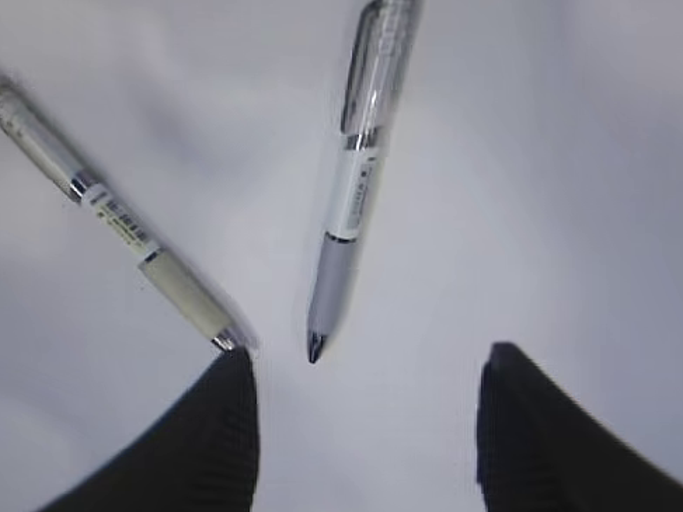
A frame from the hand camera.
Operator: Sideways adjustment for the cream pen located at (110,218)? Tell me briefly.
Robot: Should be 93 mm left.
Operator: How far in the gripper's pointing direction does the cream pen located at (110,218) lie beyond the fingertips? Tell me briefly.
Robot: 140 mm ahead.
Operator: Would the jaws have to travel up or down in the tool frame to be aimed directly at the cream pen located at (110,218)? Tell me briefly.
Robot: Move down.
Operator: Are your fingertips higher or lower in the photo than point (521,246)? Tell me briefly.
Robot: In the photo, the fingertips appear lower than point (521,246).
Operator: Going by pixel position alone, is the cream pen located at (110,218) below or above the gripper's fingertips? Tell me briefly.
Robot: The cream pen located at (110,218) appears above the gripper's fingertips in the picture.
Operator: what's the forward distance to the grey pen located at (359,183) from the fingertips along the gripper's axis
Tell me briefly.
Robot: It's 114 mm.
